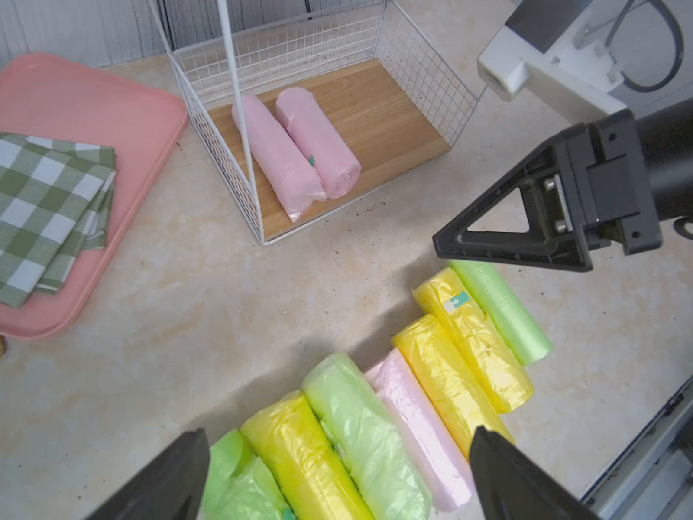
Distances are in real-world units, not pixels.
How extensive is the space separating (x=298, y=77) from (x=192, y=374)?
0.389m

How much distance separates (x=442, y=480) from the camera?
0.238m

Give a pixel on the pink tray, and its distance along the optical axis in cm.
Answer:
(54, 85), 34.8 cm

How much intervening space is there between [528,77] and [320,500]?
0.299 meters

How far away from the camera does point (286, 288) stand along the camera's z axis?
12.29 inches

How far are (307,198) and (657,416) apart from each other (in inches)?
18.14

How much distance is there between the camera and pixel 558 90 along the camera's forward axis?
18.1 centimetres

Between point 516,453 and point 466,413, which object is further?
point 466,413

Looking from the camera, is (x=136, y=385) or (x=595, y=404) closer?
(x=136, y=385)

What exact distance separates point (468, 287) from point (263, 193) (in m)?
0.247

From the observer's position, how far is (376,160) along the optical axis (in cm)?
38.8

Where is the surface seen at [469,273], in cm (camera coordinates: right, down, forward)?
(12.9, 1.5, 31.4)

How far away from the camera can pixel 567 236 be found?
0.173 meters

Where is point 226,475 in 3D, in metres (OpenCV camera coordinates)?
(-0.092, 0.153, 0.208)

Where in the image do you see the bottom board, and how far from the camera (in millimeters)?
[392,121], 420 millimeters

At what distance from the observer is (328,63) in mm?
451

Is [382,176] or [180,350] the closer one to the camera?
[180,350]

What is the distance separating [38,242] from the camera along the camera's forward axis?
0.872 ft

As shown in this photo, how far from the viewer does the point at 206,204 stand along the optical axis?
33.2 cm
